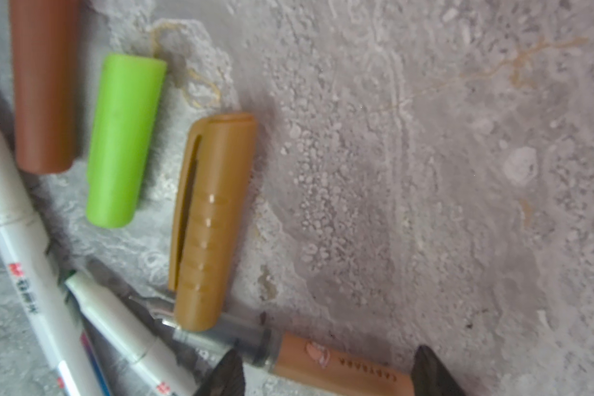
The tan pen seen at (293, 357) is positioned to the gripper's left.
